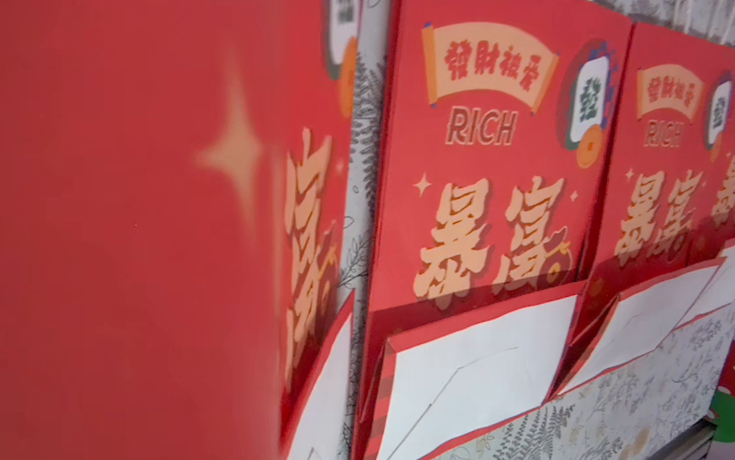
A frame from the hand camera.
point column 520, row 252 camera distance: 0.31 meters
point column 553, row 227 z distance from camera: 0.33 meters
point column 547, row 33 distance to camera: 0.27 meters
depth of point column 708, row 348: 0.66 meters
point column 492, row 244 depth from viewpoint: 0.29 meters
